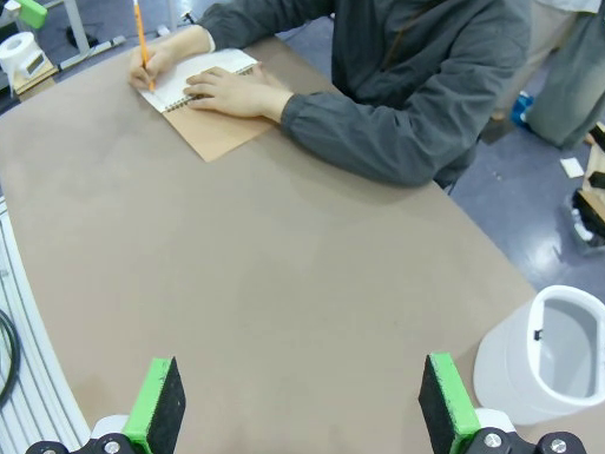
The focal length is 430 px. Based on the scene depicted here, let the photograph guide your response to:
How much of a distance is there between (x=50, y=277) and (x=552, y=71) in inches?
84.94

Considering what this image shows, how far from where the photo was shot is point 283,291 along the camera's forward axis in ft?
1.764

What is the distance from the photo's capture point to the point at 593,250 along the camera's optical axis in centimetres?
170.5

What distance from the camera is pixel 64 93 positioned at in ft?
2.356

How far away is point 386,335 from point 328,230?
0.541ft

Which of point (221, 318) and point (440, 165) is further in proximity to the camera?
point (440, 165)

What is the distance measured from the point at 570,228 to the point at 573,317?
1.634 m

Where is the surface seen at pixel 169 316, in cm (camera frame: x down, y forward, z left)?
(11.1, 51.0, 16.7)

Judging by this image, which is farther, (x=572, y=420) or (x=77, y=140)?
(x=77, y=140)

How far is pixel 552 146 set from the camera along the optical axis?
2040 mm

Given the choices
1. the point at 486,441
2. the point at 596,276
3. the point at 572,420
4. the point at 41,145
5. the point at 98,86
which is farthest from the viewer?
the point at 596,276

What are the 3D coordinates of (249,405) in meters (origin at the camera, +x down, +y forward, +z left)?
(0.204, 0.460, 0.062)

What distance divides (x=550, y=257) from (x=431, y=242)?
140.7 cm

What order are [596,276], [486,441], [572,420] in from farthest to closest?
[596,276]
[572,420]
[486,441]

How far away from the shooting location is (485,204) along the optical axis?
1.785 m

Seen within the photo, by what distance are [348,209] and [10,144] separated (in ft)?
2.022

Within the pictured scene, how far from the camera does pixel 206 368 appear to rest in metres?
0.479

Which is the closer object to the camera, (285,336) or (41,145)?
(285,336)

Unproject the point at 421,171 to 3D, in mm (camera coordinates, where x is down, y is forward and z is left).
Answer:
(-80, 592, -169)

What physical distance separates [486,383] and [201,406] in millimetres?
336

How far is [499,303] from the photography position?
1.789ft

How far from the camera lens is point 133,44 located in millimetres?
2212

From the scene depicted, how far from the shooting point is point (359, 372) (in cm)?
48.8
